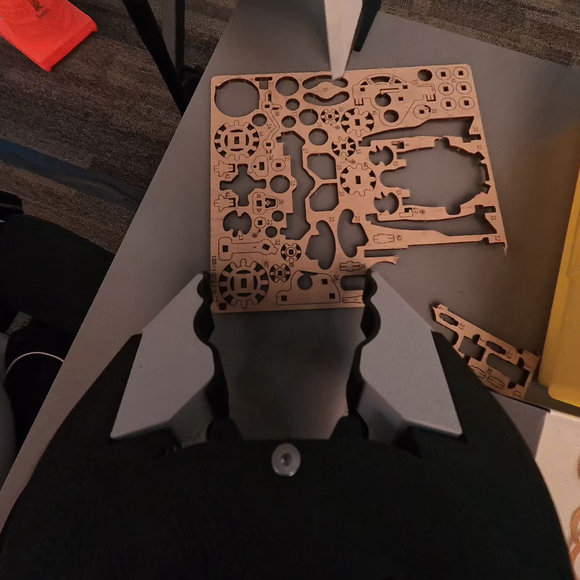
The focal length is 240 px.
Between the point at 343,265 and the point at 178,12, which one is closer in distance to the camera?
the point at 343,265

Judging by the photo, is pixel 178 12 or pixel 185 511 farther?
pixel 178 12

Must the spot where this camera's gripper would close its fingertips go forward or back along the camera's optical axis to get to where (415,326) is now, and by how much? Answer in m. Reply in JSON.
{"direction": "back", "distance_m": 0.063}

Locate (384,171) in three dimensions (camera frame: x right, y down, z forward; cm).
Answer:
(6.2, -7.8, 16.0)

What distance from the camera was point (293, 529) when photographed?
0.041m

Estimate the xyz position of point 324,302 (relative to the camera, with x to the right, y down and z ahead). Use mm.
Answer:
(21, 8, 146)

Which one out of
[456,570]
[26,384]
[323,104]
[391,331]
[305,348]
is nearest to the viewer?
[456,570]

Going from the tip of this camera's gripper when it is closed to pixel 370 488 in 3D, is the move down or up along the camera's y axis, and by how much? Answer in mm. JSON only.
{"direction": "down", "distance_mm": 51}

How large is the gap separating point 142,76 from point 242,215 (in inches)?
52.13

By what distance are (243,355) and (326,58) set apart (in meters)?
0.214

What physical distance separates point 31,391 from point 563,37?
2053mm

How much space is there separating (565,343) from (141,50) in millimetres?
1572

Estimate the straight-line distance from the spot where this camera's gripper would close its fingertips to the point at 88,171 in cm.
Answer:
119.1

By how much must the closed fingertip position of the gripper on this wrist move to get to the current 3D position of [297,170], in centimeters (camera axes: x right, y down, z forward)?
(0.7, -6.6, 0.8)

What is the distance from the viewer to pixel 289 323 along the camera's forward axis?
148mm

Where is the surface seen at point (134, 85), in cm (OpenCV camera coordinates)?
(-64.0, -84.0, 100.1)

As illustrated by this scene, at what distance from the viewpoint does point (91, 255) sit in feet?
0.864

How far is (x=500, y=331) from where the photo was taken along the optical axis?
147 millimetres

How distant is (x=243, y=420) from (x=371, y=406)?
3.82 inches

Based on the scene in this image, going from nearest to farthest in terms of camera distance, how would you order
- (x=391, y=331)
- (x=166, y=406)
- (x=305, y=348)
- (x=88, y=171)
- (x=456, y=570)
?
(x=456, y=570) < (x=166, y=406) < (x=391, y=331) < (x=305, y=348) < (x=88, y=171)

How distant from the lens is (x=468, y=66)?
171 millimetres

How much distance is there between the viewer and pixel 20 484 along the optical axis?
5.26 inches

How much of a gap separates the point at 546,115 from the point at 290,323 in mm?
227

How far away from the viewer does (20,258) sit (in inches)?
10.28

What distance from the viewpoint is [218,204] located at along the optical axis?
0.156 m

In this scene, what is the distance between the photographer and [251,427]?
0.139 meters
